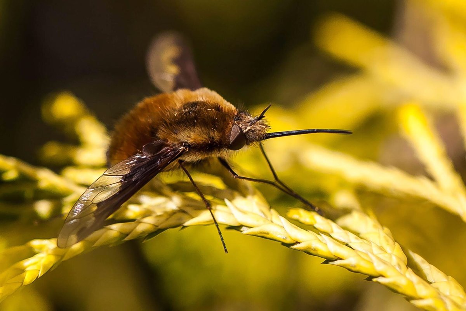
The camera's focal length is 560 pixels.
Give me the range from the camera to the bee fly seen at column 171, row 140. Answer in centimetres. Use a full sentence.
The range from the camera to the bee fly seen at column 171, row 140 is 4.0 centimetres.
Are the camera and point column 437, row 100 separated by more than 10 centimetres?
No.
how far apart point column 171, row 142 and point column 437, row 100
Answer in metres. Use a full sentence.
The straight-line distance between point column 171, row 142 and point column 437, row 100 is 0.031 metres.
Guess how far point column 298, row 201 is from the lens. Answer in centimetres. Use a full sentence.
The distance from the camera to point column 298, row 201 is 4.5 centimetres.
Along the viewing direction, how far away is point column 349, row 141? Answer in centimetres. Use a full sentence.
The camera is separated from point column 349, row 141 by 5.9 centimetres.
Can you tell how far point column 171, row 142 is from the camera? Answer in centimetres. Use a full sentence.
The distance between the lens and point column 171, row 142 is 4.0 centimetres.
